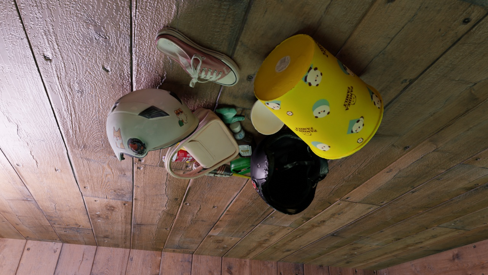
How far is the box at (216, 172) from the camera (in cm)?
136.9
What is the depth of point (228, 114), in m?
1.094
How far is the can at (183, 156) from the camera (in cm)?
126.9
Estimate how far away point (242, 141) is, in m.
1.199
